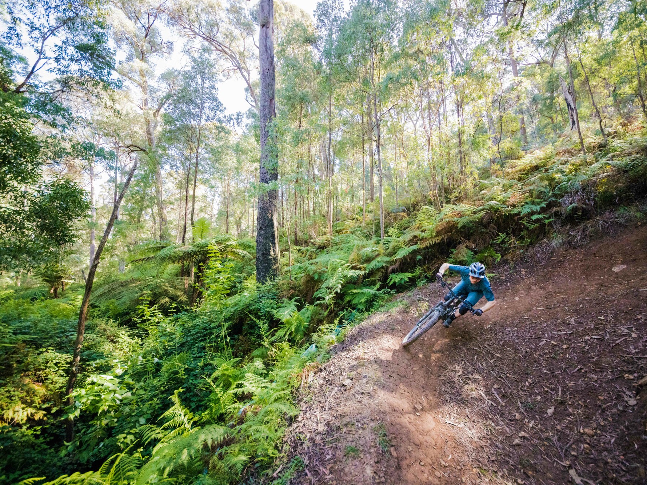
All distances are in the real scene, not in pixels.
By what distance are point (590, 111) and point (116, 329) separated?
85.4 ft

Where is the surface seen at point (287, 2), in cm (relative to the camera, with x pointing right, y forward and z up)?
(-229, 1673, 1593)

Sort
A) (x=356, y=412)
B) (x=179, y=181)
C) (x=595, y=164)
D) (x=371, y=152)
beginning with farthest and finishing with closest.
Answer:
(x=179, y=181) > (x=371, y=152) > (x=595, y=164) > (x=356, y=412)

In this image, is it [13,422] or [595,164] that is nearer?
[13,422]

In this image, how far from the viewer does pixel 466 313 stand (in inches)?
176

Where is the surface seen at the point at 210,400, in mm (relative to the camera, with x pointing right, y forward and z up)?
(-1950, 4490, -2765)

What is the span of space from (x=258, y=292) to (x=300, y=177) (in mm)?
3745

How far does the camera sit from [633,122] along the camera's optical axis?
25.9 ft

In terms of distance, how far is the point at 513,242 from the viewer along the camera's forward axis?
19.9 feet

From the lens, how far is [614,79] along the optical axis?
33.3 ft

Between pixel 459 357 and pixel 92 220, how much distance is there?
24.9 meters

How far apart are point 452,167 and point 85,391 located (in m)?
11.8

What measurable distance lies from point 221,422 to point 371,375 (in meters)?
2.38

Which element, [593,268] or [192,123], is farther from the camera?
[192,123]

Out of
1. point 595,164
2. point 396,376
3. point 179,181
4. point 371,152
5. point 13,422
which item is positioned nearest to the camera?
point 396,376

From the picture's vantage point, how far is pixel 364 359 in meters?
3.62

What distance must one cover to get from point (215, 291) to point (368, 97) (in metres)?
8.65

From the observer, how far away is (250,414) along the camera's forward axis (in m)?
3.19

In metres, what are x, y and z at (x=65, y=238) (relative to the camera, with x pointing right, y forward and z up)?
(-6.52, 6.76, 0.10)

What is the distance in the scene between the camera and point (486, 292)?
380 cm

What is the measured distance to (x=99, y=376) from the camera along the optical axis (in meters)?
4.56

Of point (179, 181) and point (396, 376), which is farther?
point (179, 181)

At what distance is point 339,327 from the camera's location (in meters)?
4.95
